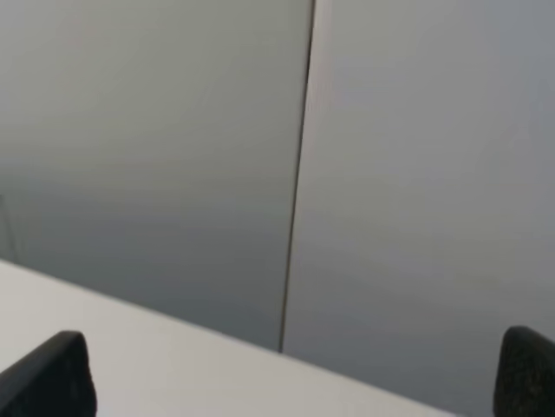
[INFO] the point at x=94, y=122 distance to camera: 23.4 in
[INFO] distance camera to the point at x=452, y=146: 17.3 in
[INFO] camera distance the point at x=105, y=164 minus the point at x=469, y=108: 7.9 in
[INFO] the point at x=382, y=239 vs the point at x=362, y=357 closest: the point at x=382, y=239
[INFO] the point at x=481, y=237 camera depth: 18.6 in
[INFO] straight-line distance the point at x=481, y=237 to the point at x=452, y=146: 3.6 in
